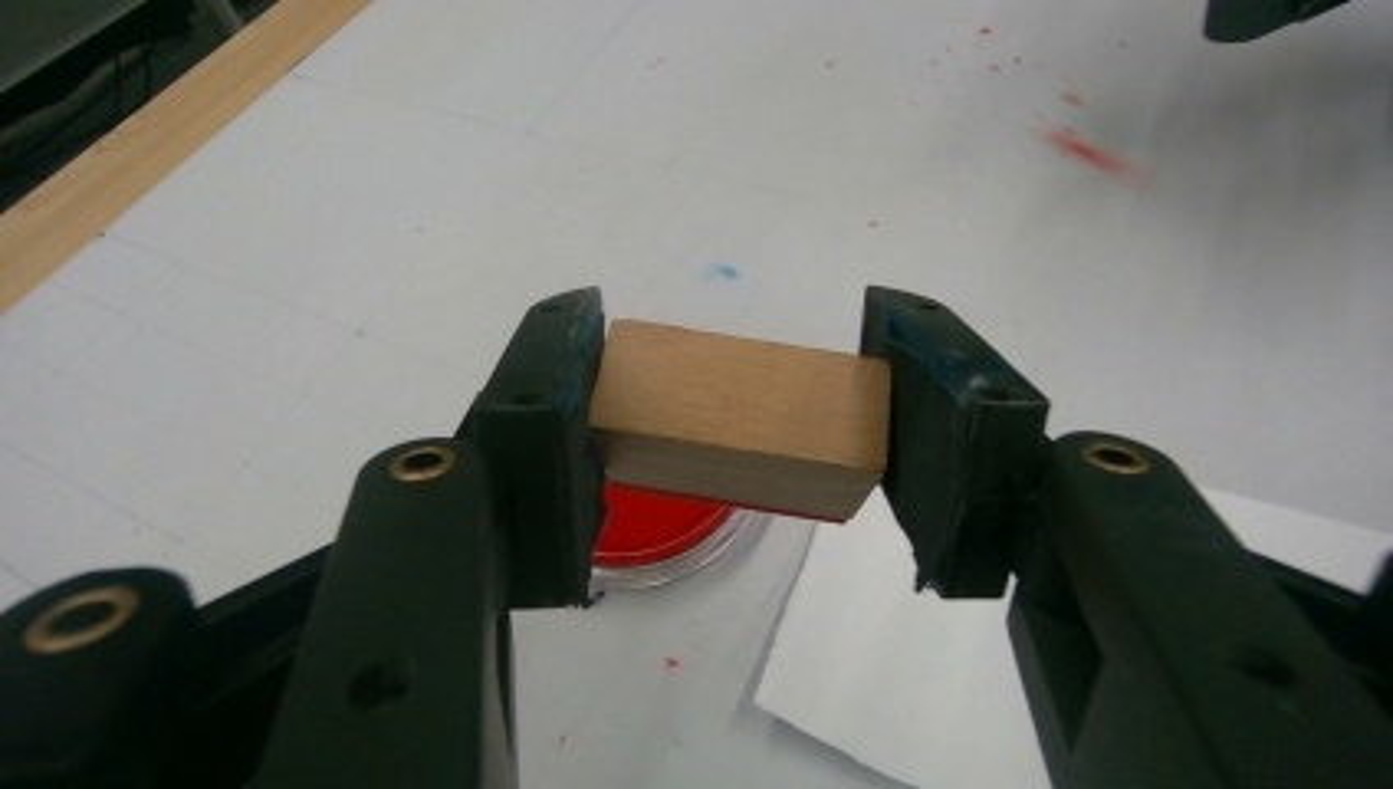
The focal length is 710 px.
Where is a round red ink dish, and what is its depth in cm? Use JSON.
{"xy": [668, 534], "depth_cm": 19.5}
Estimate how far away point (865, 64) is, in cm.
31.9
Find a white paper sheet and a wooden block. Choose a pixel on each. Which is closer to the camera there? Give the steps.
White paper sheet: pixel (891, 678), depth ≈ 18.1 cm
Wooden block: pixel (737, 419), depth ≈ 8.9 cm
Depths: 8.9 < 18.1
Closer: wooden block
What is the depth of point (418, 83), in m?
0.350
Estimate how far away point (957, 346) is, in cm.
8.5
